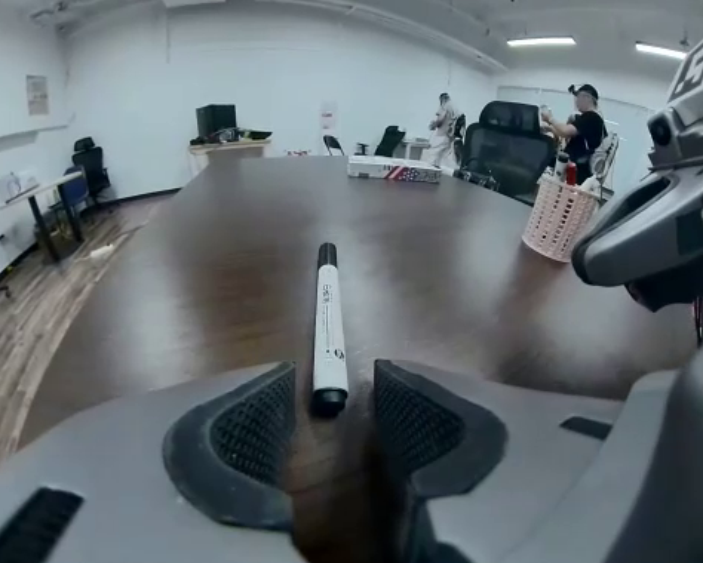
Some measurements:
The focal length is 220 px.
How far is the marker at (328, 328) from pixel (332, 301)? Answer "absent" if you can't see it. 2.4cm.
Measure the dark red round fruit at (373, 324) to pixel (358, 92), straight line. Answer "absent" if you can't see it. absent
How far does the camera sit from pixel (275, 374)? 8.6cm.
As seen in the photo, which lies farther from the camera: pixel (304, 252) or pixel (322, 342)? Pixel (304, 252).
